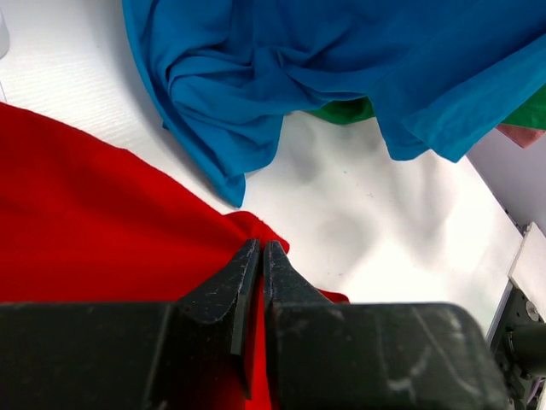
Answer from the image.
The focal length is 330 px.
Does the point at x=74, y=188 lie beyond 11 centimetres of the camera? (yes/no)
yes
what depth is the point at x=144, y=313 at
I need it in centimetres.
about 3.3 centimetres
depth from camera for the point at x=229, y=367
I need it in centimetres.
about 6.3 centimetres
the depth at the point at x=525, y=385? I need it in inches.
about 16.6 inches
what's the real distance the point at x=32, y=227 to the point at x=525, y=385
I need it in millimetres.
about 557 millimetres
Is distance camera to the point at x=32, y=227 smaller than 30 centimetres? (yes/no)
yes
